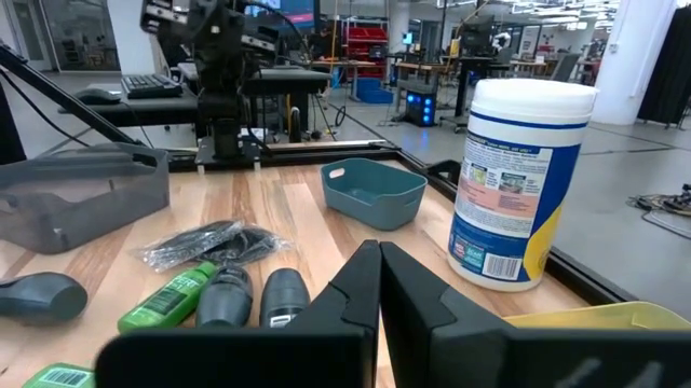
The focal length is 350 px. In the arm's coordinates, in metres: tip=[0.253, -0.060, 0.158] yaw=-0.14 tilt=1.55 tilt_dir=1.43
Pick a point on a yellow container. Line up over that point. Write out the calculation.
Yellow container: at (634, 314)
Spot straight below the gripper: below the image
Gap right in the image ≈ 0.212 m
Gap up in the image ≈ 0.118 m
Image right, in the arm's axes = (cos(yaw), sin(yaw)) = (cos(-0.14), sin(-0.14)) = (0.990, -0.140)
Image up, in the arm's axes = (-sin(yaw), cos(yaw)) = (0.140, 0.990)
Move = gap right * image right + gap up * image up = 0.212 * (0.990, -0.140) + 0.118 * (0.140, 0.990) = (0.226, 0.087) m
Goal = tip + move = (0.253, -0.060) + (0.226, 0.087) = (0.479, 0.027) m
Length of the move = sqrt(0.226^2 + 0.087^2) = 0.242 m
Lined up before moving (within 0.02 m)? 0.242 >= 0.02, so no
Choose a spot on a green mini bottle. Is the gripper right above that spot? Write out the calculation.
Green mini bottle: at (166, 307)
Spot straight below the gripper: below the image
Gap right in the image ≈ -0.162 m
Gap up in the image ≈ 0.152 m
Image right, in the arm's axes = (cos(yaw), sin(yaw)) = (cos(-0.14), sin(-0.14)) = (0.990, -0.140)
Image up, in the arm's axes = (-sin(yaw), cos(yaw)) = (0.140, 0.990)
Move = gap right * image right + gap up * image up = -0.162 * (0.990, -0.140) + 0.152 * (0.140, 0.990) = (-0.139, 0.173) m
Goal = tip + move = (0.253, -0.060) + (-0.139, 0.173) = (0.114, 0.113) m
Length of the move = sqrt((-0.139)^2 + 0.173^2) = 0.222 m
Lined up (within 0.02 m)? 0.222 >= 0.02, so no
